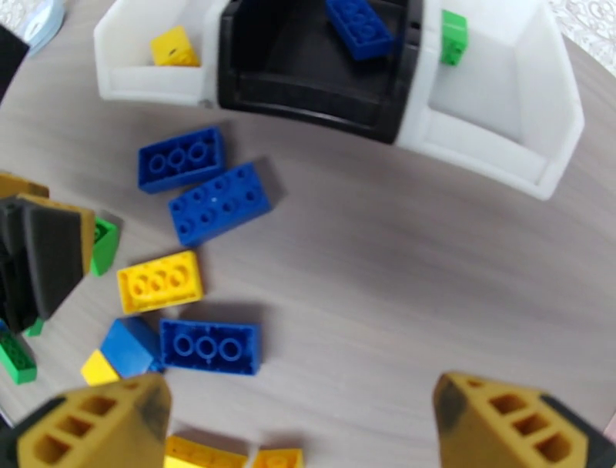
- If I nudge the studded blue lego at x=219, y=202 horizontally to decrease its separation from the gripper, does it move left or right?
- right
- If the studded blue lego at x=219, y=202 should be pushed toward the blue brick at x=358, y=28, do the fingers go on its left or right side in the camera image?
- left
- Which side of the blue six-hole lego at x=209, y=347 do I put my fingers on to slide it farther from the gripper, left or right, in the camera view?
- right
- If the green brick at x=454, y=35 were stacked directly on top of the blue brick at x=358, y=28, which way would the green brick at x=454, y=35 have to shift sideways in the image: right or left?
- left
- Calling sorted(objects, key=lambda o: o.y) on pixel coordinates with y pointing down, which is first, the studded blue lego at x=219, y=202 or the green brick at x=454, y=35?
- the green brick
